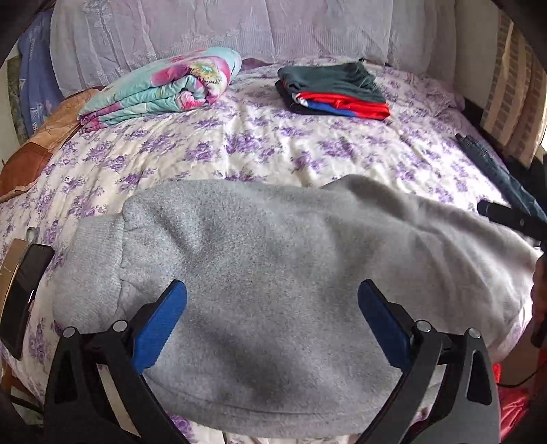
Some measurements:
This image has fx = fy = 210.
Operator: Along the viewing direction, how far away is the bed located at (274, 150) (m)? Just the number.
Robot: 0.298
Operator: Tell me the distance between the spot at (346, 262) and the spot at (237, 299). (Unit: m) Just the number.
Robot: 0.084
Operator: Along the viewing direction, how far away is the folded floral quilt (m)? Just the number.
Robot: 0.367
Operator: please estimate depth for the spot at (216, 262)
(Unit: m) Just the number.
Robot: 0.130
